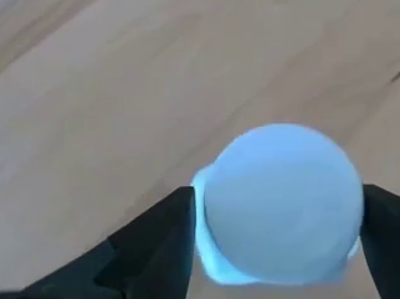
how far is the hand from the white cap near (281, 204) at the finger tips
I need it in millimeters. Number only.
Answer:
17
